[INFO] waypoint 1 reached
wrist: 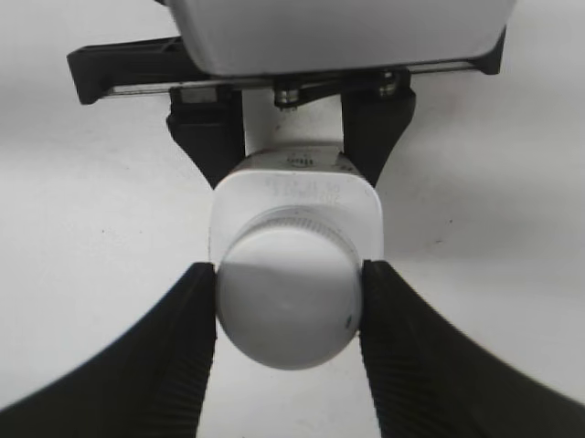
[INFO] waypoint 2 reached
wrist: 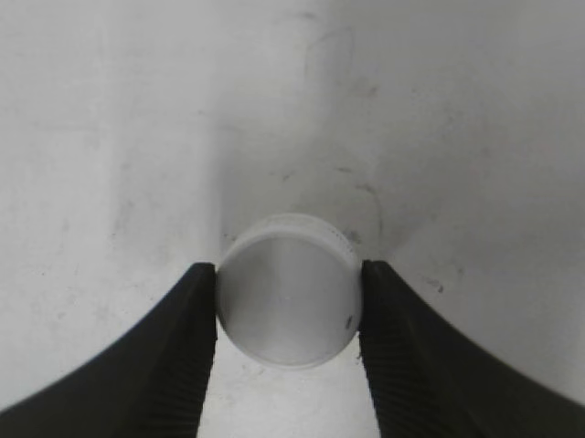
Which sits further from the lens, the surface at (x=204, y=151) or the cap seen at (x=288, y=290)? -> The surface at (x=204, y=151)
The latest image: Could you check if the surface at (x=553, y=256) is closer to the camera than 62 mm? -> No
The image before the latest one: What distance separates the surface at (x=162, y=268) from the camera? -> About 254 mm
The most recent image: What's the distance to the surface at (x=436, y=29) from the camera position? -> About 118 mm
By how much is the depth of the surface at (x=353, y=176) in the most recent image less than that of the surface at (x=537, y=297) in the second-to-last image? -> 121 mm
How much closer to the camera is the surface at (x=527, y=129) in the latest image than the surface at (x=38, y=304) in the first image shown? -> 137 mm
